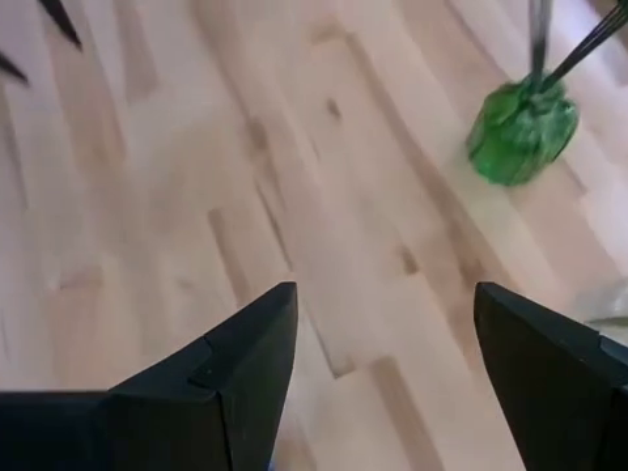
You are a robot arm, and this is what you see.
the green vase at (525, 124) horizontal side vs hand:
right
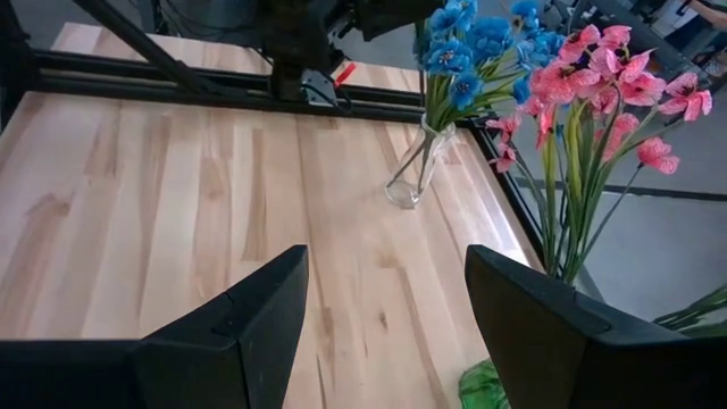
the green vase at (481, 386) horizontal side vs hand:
right
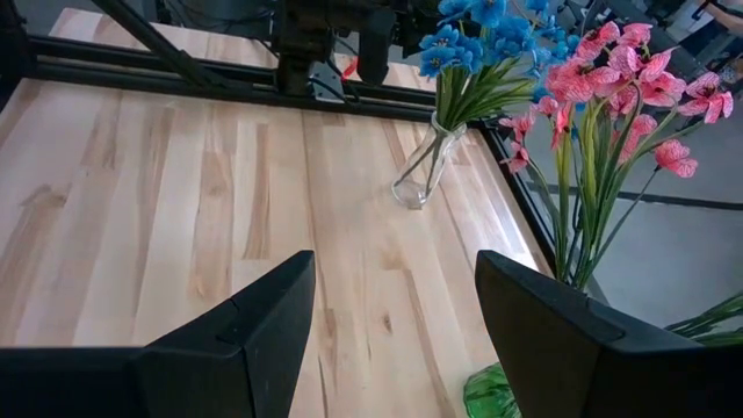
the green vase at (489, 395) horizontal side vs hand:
right
